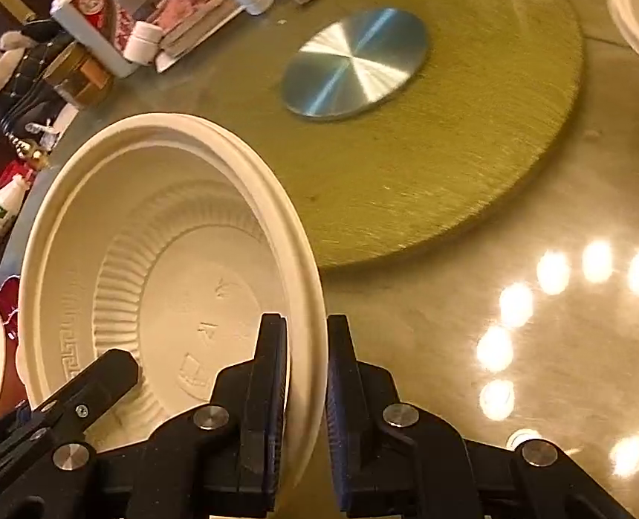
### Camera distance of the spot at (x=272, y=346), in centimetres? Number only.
10.9

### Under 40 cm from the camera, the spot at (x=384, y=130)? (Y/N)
Y

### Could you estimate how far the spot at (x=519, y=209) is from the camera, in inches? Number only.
9.0

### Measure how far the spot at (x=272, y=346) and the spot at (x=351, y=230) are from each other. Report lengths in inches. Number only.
6.1

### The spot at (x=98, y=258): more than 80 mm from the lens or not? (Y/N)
Y

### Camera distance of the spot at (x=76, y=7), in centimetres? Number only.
45.0

